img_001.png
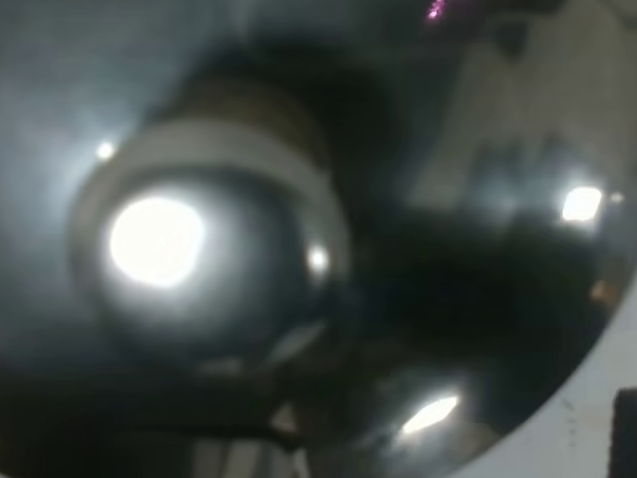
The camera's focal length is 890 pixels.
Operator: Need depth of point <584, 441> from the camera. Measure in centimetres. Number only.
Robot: 18
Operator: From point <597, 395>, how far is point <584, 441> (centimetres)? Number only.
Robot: 1
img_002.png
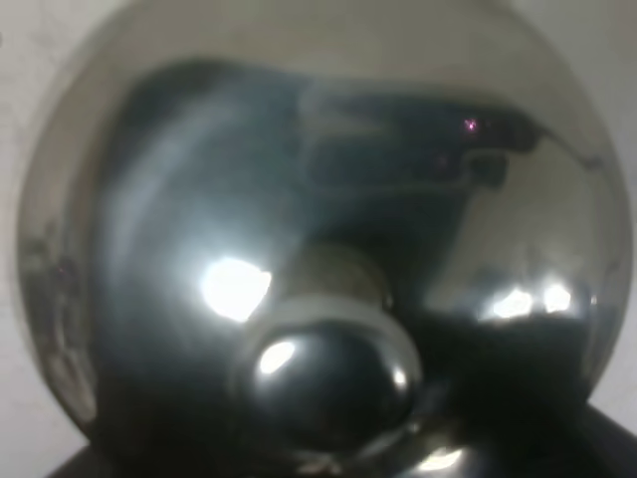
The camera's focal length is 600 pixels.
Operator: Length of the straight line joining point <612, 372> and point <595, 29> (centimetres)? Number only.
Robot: 9
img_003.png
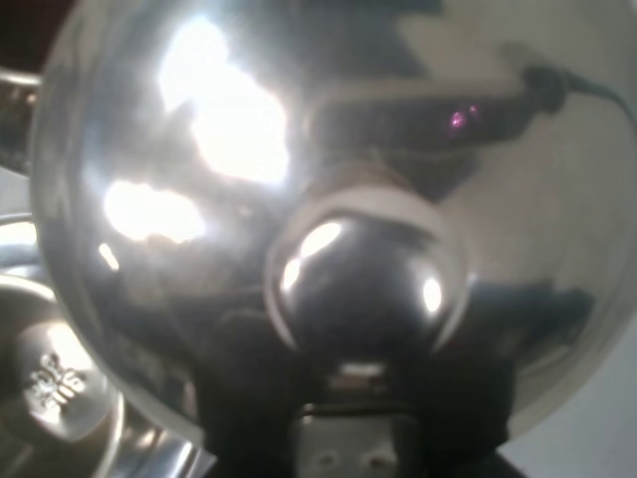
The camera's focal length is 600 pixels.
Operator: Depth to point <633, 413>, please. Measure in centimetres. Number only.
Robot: 18
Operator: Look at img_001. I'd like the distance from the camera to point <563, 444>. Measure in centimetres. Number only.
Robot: 18
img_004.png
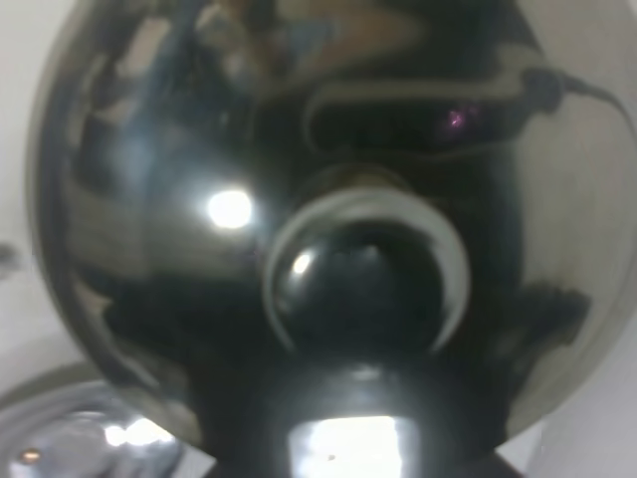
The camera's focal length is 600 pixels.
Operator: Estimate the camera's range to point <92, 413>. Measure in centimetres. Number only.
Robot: 21
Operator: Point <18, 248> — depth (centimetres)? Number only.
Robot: 17
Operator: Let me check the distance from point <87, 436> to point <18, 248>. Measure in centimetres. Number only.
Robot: 8
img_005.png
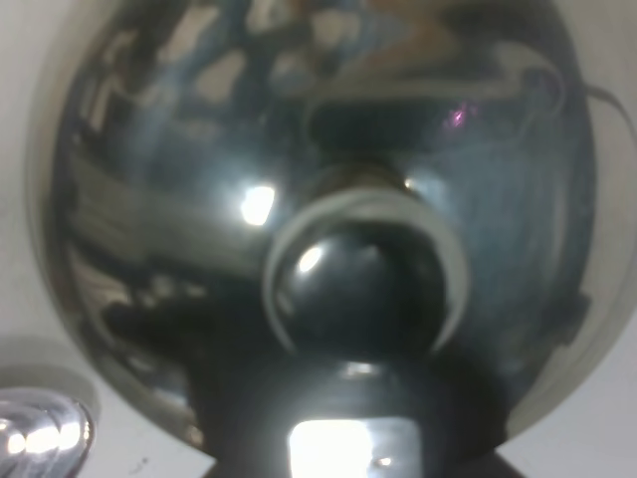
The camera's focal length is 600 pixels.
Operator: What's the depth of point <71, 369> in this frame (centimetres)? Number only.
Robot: 23
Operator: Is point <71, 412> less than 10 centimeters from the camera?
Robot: No
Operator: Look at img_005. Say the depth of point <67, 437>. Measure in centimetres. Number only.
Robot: 25
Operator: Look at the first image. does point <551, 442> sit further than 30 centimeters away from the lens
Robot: No
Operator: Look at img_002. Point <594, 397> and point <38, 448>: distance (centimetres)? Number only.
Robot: 16
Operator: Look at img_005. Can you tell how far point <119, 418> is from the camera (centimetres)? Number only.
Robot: 26
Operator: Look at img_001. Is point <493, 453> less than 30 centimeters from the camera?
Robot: Yes
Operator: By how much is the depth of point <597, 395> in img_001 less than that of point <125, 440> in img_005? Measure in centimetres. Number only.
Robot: 10
